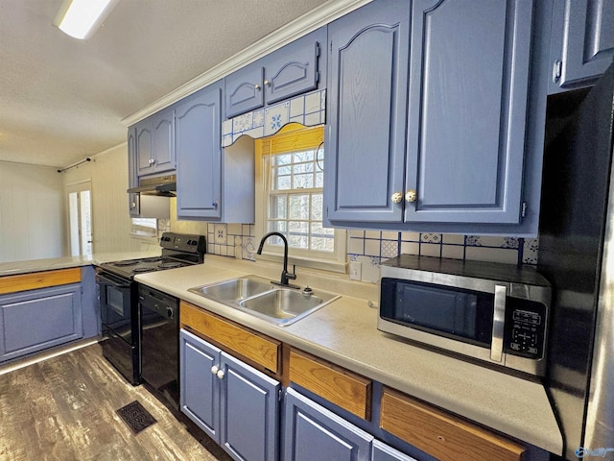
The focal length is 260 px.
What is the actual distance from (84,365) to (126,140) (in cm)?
269

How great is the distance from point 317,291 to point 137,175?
7.15 feet

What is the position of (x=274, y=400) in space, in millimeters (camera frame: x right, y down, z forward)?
(-138, 725, 1110)

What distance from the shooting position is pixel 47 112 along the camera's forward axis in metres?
2.44

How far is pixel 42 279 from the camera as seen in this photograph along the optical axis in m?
2.30

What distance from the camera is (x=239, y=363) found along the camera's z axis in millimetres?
1247

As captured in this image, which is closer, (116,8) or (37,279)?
(116,8)

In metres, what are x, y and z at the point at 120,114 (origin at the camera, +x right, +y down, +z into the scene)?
(-1.81, -1.12, 2.51)

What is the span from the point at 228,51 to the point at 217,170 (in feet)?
2.33

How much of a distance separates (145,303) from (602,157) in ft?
7.38

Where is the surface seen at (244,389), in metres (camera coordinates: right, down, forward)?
(-0.30, 0.75, 1.23)

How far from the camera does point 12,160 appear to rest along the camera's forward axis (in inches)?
186

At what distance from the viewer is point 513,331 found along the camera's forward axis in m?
0.77

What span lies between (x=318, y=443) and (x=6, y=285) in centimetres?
278

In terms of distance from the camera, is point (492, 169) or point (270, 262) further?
point (270, 262)

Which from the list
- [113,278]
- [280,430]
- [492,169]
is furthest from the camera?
[113,278]

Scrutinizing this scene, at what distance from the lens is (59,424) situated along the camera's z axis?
167 centimetres

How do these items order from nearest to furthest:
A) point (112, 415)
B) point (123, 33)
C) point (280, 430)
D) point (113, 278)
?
point (280, 430)
point (123, 33)
point (112, 415)
point (113, 278)

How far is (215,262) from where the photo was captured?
231 cm

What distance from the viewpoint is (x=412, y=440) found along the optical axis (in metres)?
0.78

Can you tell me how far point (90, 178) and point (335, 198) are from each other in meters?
5.08

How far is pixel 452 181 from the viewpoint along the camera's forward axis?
90 centimetres

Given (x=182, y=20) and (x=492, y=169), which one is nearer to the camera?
(x=492, y=169)
